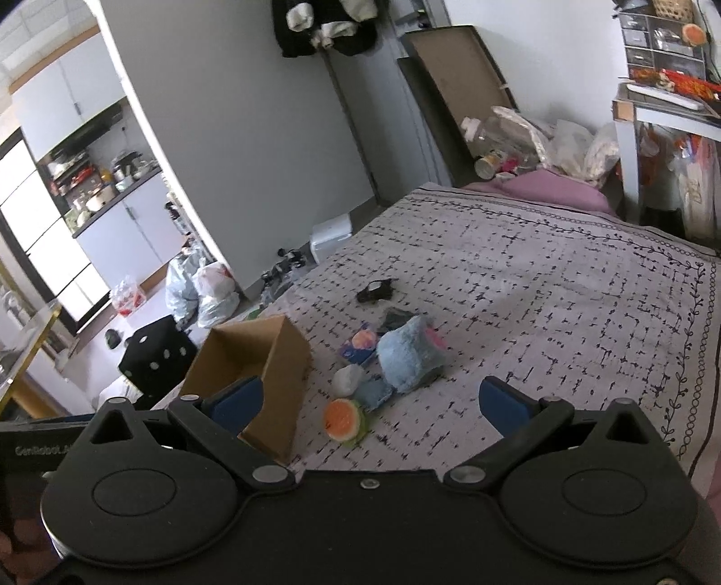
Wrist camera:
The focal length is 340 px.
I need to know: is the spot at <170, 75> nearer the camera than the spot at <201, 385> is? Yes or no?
No
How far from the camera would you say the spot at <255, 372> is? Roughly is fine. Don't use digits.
Fifty-three centimetres
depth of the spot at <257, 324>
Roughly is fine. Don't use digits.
Forty-nine centimetres
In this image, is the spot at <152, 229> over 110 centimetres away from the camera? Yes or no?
Yes
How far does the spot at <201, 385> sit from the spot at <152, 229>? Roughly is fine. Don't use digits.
Two hundred twenty-six centimetres
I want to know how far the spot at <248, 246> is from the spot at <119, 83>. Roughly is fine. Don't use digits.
One hundred ninety centimetres
